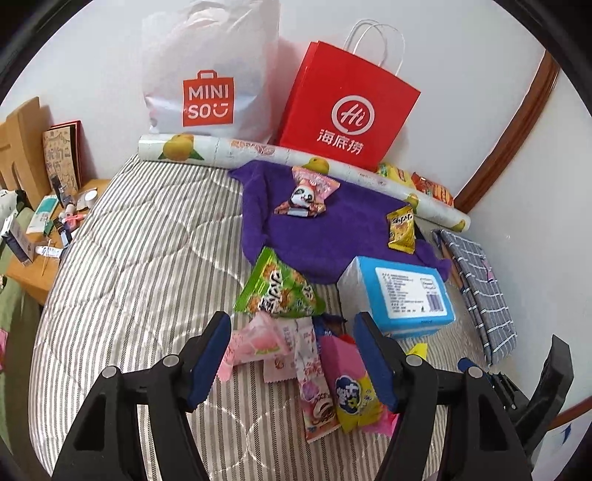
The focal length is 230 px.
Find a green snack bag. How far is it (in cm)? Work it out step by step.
Position in the image: (276, 289)
Opposite edges: (249, 277), (319, 314)
Size in pixels = sqrt((319 - 249)^2 + (314 - 277)^2) = 79 px
True size: about 7.8 cm
Depth = focal length * true size / size in pixels = 230 * 7.8 / 79 = 22.7 cm
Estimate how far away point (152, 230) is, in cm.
25.5
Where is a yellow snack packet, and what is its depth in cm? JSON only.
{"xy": [402, 224], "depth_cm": 37.5}
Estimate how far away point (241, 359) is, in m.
0.17
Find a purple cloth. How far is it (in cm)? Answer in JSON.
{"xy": [319, 246], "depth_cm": 32.5}
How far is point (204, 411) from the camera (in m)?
0.15
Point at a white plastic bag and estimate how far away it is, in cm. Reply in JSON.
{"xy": [210, 87], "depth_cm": 27.5}
